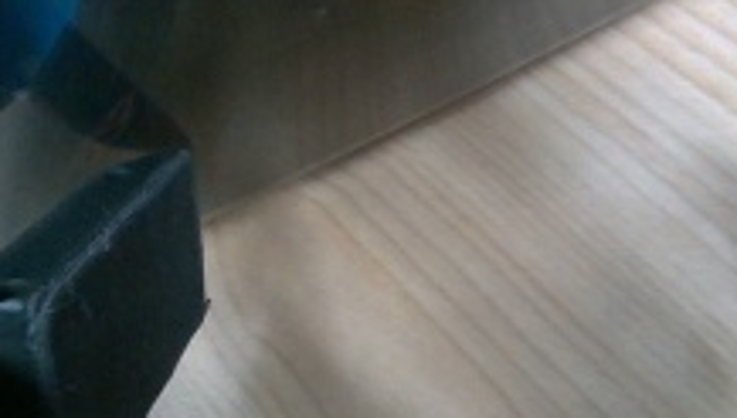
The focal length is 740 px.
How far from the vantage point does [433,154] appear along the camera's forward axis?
5.12 inches

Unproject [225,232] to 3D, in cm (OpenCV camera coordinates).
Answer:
(-2.4, 0.4, 12.8)

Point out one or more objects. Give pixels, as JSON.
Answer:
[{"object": "bin wall", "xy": [382, 69]}]

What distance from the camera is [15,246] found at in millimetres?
73

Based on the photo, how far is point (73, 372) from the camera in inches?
2.70

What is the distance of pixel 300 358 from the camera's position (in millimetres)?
118

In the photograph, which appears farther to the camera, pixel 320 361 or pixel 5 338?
pixel 320 361

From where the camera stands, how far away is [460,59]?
0.415 ft

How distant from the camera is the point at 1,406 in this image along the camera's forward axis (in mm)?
67

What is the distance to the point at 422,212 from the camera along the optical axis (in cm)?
12.6

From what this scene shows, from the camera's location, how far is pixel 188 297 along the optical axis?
93 mm

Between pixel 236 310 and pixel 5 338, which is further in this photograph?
pixel 236 310

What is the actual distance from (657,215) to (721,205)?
11 millimetres

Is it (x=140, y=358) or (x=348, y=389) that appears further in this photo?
(x=348, y=389)

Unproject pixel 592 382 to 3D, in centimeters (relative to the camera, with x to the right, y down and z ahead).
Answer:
(3.4, 2.6, 11.1)

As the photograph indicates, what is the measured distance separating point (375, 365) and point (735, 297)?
0.189 ft
